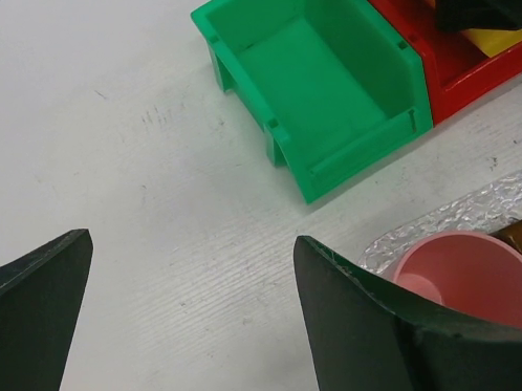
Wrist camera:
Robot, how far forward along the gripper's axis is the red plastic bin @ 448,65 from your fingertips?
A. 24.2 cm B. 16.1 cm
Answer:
A
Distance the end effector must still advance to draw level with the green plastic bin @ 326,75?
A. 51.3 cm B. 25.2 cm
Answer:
B
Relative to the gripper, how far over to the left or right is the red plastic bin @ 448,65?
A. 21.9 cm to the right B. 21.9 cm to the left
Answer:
A
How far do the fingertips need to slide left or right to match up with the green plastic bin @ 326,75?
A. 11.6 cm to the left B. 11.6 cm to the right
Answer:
B
